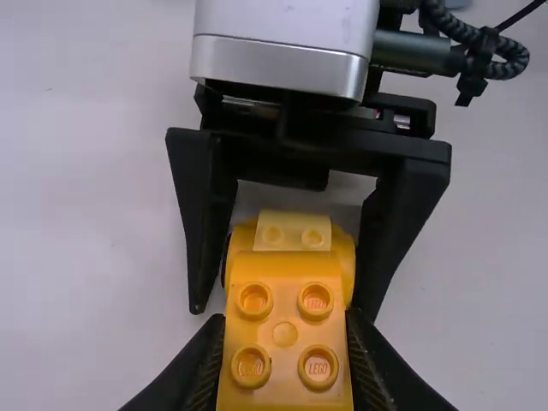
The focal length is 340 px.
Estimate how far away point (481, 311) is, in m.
0.165
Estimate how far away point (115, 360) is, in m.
0.146
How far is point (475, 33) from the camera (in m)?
0.111
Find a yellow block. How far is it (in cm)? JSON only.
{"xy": [288, 284], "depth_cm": 9.4}
